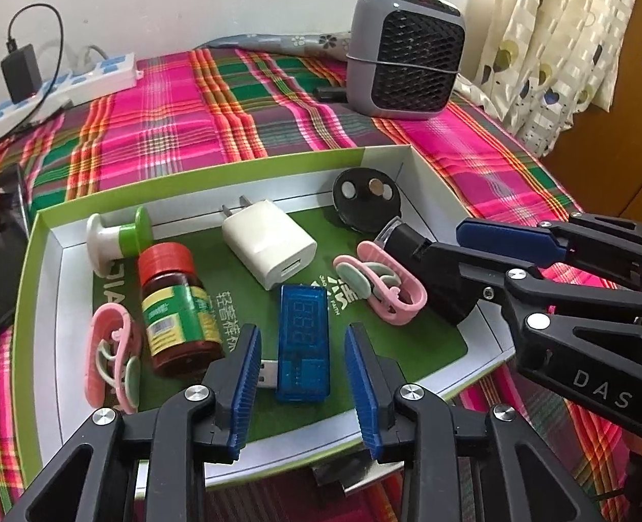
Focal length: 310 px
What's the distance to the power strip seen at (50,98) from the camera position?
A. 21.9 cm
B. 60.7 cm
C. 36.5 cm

A. 21.9 cm

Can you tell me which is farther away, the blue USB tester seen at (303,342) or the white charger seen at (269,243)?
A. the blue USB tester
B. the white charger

B. the white charger

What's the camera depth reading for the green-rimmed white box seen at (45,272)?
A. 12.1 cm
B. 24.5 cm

A. 12.1 cm

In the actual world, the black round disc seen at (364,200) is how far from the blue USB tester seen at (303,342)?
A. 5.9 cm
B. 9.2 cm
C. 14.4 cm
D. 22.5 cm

B. 9.2 cm

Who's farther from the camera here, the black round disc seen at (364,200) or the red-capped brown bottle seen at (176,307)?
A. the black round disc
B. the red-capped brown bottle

A. the black round disc

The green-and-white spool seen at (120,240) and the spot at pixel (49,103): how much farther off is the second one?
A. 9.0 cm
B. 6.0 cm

A. 9.0 cm

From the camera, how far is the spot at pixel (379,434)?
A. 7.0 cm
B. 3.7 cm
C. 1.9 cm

A. 7.0 cm

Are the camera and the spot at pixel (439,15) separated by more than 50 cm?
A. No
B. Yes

A. No

